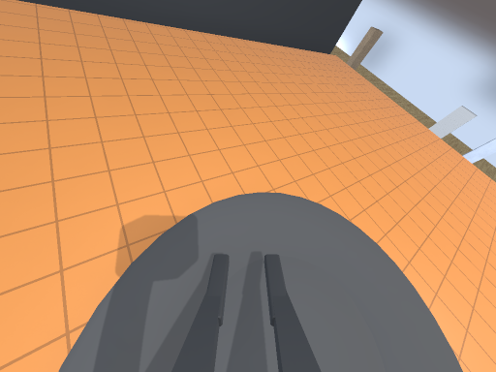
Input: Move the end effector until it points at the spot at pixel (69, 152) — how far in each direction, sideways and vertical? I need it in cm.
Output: 14.1 left / 5.2 up
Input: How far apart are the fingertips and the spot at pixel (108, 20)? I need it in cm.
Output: 39.4
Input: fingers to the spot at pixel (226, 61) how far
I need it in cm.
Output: 33.3
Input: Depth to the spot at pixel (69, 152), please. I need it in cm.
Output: 13.5
